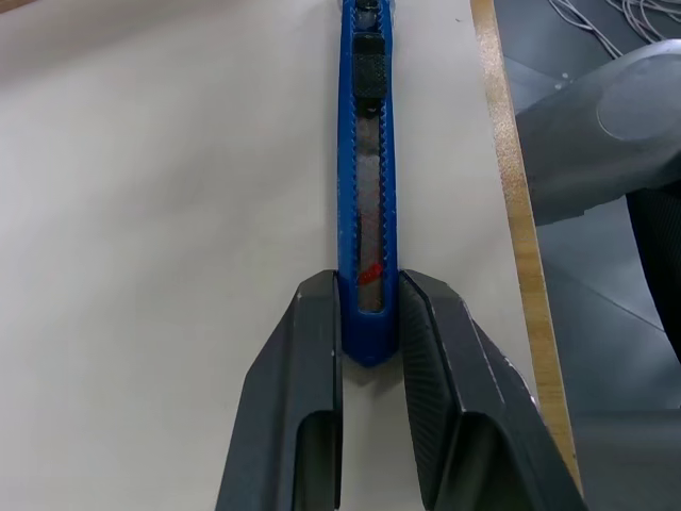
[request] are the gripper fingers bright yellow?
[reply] No, they're dark grey/black.
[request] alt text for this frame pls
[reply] Gripper holding a blue utility knife
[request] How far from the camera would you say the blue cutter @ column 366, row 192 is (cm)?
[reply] 10.6
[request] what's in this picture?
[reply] Two dark gripper fingers are on either side of one end of a blue box cutter, over a pale tabletop with a wooden edge and some cables on the floor beyond it.
